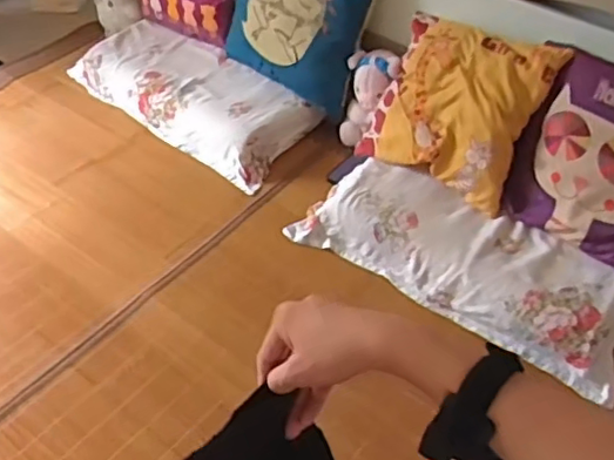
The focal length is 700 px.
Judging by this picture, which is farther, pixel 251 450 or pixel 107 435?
pixel 107 435

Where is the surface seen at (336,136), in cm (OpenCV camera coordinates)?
(6.8, -22.2, 167.6)

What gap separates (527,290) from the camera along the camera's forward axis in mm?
1260

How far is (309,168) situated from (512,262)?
551 mm

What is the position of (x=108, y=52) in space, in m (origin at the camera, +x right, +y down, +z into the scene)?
(-0.513, -0.458, 1.795)

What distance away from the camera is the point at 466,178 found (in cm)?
141.6

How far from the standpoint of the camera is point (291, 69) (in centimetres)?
164.5

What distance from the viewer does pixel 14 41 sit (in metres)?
2.17

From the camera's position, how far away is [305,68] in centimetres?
162.3

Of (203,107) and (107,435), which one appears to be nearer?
(107,435)

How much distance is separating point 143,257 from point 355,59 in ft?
2.11

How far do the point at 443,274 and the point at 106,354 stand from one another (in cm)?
63.6

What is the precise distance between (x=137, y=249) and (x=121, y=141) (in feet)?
1.12

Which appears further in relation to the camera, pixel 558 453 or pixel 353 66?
pixel 353 66

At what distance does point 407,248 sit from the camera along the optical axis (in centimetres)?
134.7

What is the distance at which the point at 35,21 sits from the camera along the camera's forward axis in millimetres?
2191

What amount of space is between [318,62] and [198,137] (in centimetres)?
32.2

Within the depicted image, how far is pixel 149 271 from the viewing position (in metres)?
1.36

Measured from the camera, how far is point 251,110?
1.60 metres

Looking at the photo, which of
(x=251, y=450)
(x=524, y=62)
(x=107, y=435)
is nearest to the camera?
(x=251, y=450)

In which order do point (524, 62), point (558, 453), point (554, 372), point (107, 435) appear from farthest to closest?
point (524, 62) > point (554, 372) > point (107, 435) > point (558, 453)

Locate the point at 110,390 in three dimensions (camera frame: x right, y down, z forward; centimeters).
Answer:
(-33.6, 27.4, 116.9)

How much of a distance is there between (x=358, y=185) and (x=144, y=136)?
0.54 metres
